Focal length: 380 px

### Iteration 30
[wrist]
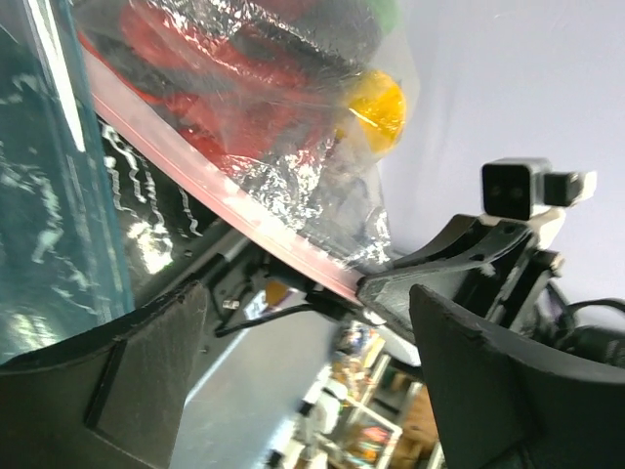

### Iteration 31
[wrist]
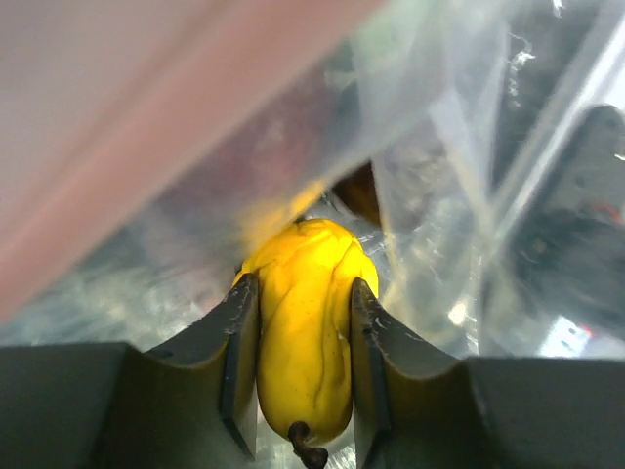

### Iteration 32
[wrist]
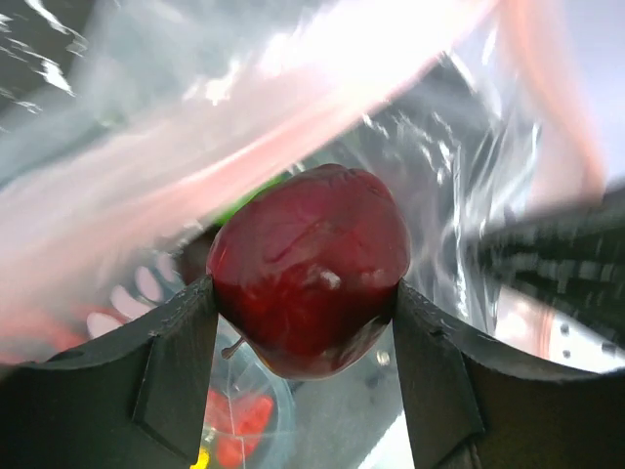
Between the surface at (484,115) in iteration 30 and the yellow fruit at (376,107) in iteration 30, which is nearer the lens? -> the yellow fruit at (376,107) in iteration 30
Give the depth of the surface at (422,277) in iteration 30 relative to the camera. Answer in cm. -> 21.4 centimeters
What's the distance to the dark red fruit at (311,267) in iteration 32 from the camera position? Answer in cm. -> 12.1 centimeters
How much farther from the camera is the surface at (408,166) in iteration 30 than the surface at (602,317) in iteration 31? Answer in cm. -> 45.6 centimeters
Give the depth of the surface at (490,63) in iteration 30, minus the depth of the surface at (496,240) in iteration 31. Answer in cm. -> 24.7 centimeters
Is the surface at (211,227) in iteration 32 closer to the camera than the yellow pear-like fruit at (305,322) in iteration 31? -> no
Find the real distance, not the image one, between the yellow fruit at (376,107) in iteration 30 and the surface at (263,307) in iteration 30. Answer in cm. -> 29.8 centimeters
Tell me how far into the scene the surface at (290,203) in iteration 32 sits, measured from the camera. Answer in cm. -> 13.3 centimeters
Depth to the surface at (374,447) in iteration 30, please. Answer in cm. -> 302.4 centimeters
